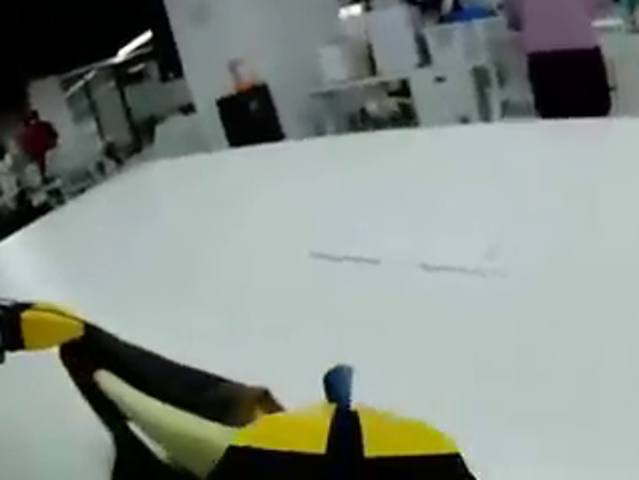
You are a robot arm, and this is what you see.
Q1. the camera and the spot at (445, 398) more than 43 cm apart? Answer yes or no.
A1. no

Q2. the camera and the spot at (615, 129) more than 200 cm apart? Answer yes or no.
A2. no

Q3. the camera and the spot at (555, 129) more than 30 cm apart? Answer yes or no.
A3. yes

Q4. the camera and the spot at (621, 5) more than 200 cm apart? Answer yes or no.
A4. yes

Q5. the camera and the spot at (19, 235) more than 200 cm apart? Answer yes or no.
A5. no

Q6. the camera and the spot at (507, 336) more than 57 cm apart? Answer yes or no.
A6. no

